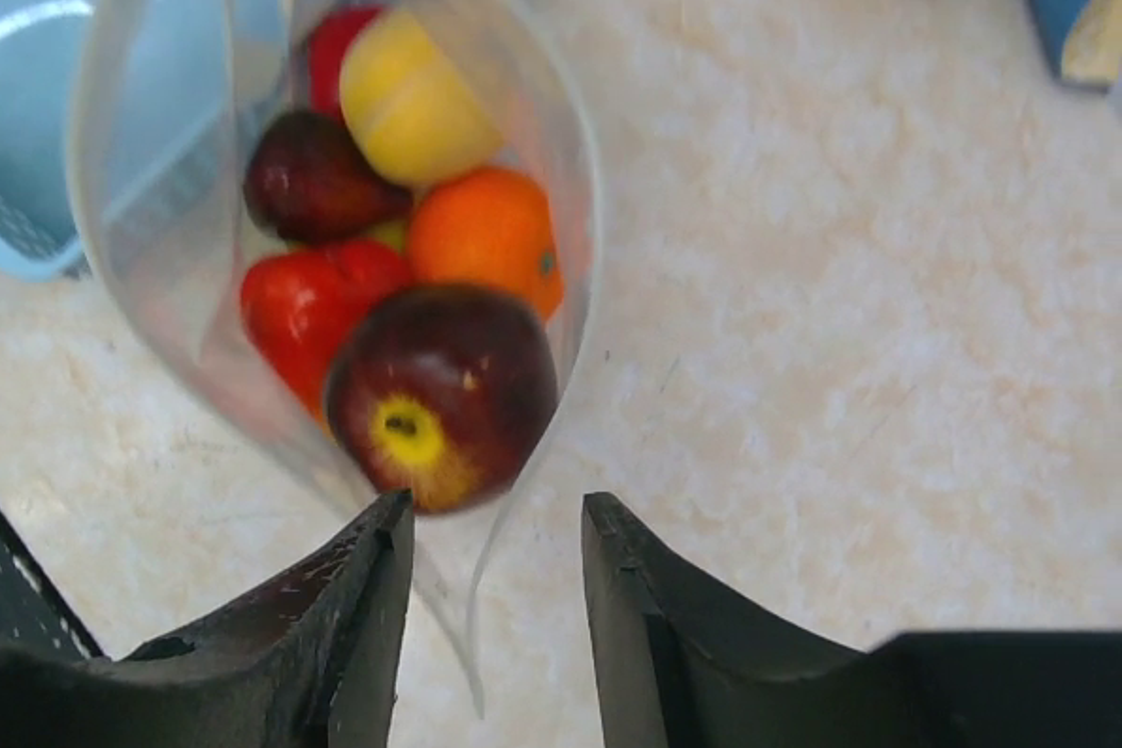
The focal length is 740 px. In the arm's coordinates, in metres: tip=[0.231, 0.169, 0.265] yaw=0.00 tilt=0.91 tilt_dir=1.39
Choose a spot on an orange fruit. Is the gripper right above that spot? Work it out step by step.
Orange fruit: at (483, 227)
Going straight down, the gripper lands at: (451, 468)
Error right in the picture ≈ 0.021 m
Error up in the picture ≈ 0.088 m
Picture right, in the arm's axes = (cos(yaw), sin(yaw)) = (cos(0.00), sin(0.00)) = (1.000, 0.000)
Picture up, in the arm's axes = (-sin(yaw), cos(yaw)) = (0.000, 1.000)
Move = error right · picture right + error up · picture up = 0.021 · (1.000, 0.000) + 0.088 · (0.000, 1.000) = (0.021, 0.088) m
New position = tip + move = (0.231, 0.169) + (0.021, 0.088) = (0.252, 0.257) m
Distance to move = √(0.021² + 0.088²) = 0.090 m
Lined up (within 0.02 m)? 0.090 ≥ 0.02, so no
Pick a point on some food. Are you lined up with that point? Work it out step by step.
Food: at (440, 389)
Going straight down, the gripper lands at: (451, 468)
Error right in the picture ≈ -0.004 m
Error up in the picture ≈ 0.023 m
Picture right, in the arm's axes = (cos(yaw), sin(yaw)) = (cos(0.00), sin(0.00)) = (1.000, 0.000)
Picture up, in the arm's axes = (-sin(yaw), cos(yaw)) = (0.000, 1.000)
Move = error right · picture right + error up · picture up = -0.004 · (1.000, 0.000) + 0.023 · (0.000, 1.000) = (-0.004, 0.023) m
New position = tip + move = (0.231, 0.169) + (-0.004, 0.023) = (0.227, 0.192) m
Distance to move = √((-0.004)² + 0.023²) = 0.023 m
Lined up (within 0.02 m)? 0.023 ≥ 0.02, so no
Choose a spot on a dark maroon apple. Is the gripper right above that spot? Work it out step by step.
Dark maroon apple: at (312, 189)
Going straight down, the gripper lands at: (451, 468)
Error right in the picture ≈ -0.045 m
Error up in the picture ≈ 0.109 m
Picture right, in the arm's axes = (cos(yaw), sin(yaw)) = (cos(0.00), sin(0.00)) = (1.000, 0.000)
Picture up, in the arm's axes = (-sin(yaw), cos(yaw)) = (0.000, 1.000)
Move = error right · picture right + error up · picture up = -0.045 · (1.000, 0.000) + 0.109 · (0.000, 1.000) = (-0.045, 0.109) m
New position = tip + move = (0.231, 0.169) + (-0.045, 0.109) = (0.186, 0.278) m
Distance to move = √((-0.045)² + 0.109²) = 0.118 m
Lined up (within 0.02 m)? 0.118 ≥ 0.02, so no
